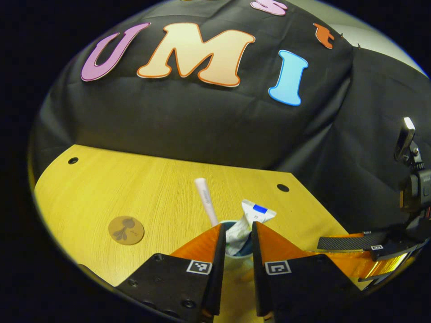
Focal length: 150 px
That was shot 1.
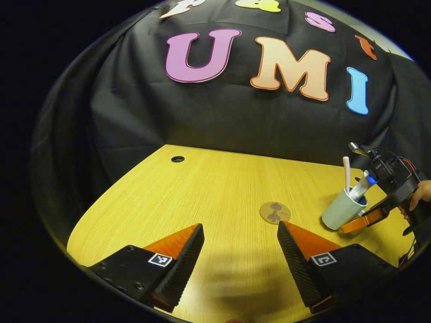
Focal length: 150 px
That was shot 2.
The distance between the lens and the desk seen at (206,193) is 15.5 in.
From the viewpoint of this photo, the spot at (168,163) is 21.0 in away.
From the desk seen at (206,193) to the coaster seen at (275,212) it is 7.5 in.
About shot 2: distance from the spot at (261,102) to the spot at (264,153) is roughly 10.4 in
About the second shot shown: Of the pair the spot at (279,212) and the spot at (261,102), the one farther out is the spot at (261,102).
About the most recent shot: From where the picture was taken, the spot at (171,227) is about 10.9 in away.
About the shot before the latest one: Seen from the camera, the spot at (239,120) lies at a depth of 20.1 in.
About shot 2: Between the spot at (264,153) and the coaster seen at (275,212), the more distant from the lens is the spot at (264,153).
